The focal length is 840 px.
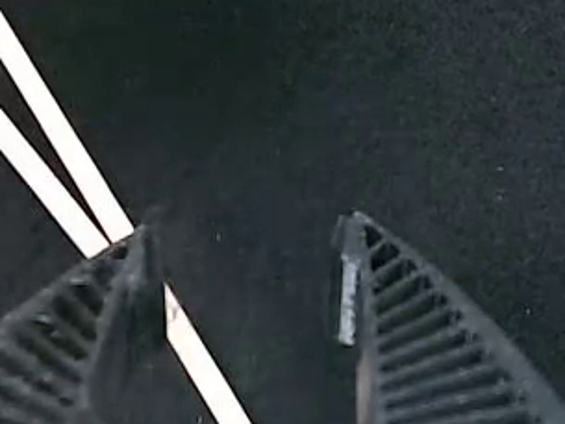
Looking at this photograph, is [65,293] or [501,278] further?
[501,278]

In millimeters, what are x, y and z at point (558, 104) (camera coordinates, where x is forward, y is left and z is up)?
(207, -66, 26)

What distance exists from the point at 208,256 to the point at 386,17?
7.4cm

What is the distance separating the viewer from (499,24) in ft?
0.69

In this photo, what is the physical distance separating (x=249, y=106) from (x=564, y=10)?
3.34 inches

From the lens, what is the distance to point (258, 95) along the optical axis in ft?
0.64

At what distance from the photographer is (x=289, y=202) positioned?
0.625ft

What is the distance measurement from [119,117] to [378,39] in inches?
2.58

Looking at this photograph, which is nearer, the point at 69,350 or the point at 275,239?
the point at 69,350

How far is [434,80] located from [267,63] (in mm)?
40

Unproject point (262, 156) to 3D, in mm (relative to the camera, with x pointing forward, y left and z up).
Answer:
(192, 5, 13)

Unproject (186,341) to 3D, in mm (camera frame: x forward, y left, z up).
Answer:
(178, 20, -27)

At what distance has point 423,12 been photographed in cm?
20.7

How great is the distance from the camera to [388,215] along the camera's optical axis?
19.3cm

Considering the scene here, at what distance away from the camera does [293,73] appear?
198 millimetres

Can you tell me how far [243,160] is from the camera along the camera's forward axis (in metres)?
0.19

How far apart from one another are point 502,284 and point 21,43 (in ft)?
0.40

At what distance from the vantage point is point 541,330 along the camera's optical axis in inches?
7.57

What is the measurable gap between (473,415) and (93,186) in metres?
0.11

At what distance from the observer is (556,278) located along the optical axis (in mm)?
196

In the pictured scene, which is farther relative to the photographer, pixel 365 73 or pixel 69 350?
pixel 365 73
